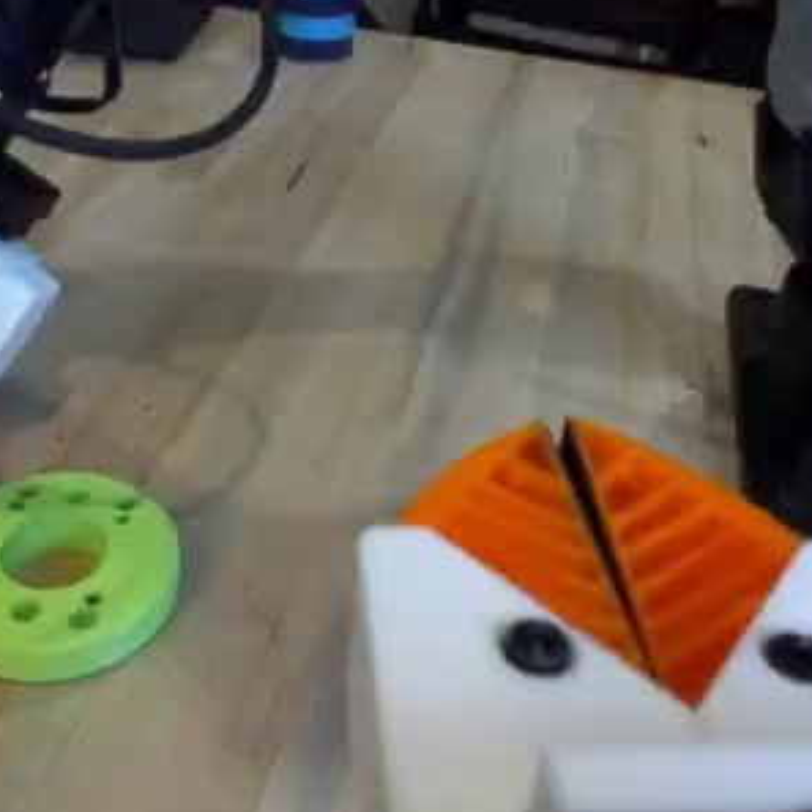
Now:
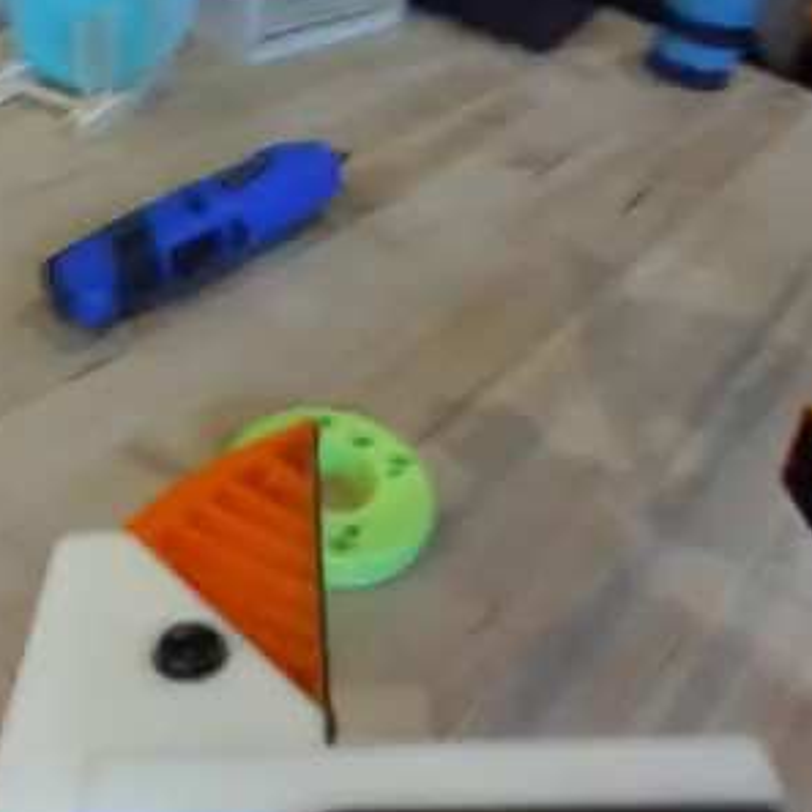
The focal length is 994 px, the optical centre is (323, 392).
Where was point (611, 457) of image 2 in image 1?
[346, 425]
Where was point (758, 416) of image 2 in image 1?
[471, 335]
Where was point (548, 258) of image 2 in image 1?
[227, 252]
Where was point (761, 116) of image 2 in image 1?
[389, 70]
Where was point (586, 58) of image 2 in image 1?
[214, 56]
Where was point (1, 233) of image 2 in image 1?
out of view
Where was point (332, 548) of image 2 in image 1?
[76, 621]
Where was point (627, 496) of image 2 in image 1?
[373, 457]
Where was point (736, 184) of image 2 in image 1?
[385, 135]
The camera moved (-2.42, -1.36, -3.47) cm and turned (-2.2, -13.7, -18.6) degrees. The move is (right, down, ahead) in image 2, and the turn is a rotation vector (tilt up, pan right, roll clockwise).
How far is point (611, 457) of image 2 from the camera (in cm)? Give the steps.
Match in image 1: (346, 425)
Lens distortion: small
Without the rotation = (346, 425) rotated by (2.2, 13.7, 18.6) degrees = (579, 433)
Disparity in x = 579 − 611 = -32 px
Pixels from centre = 579 − 323 = 256 px
Depth = (focal length × move right − pixels from centre × move ahead) / disparity = (994 × (-2.42) − 256 × (-3.47)) / (-32) = (-2405.48 − (-888.32)) / (-32) = -1517.16 / (-32) = 47.4 cm
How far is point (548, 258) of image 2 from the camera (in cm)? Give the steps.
Match in image 1: (227, 252)
Lens distortion: small
Without the rotation = (227, 252) rotated by (2.2, 13.7, 18.6) degrees = (519, 227)
Disparity in y = 227 − 258 = -31 px
Pixels from centre = 227 − 392 = -165 px
Depth = (focal length × move down − pixels from centre × move ahead) / disparity = (994 × (-1.36) − (-165) × (-3.47)) / (-31) = (-1351.84 − 572.55) / (-31) = -1924.39 / (-31) = 62.1 cm
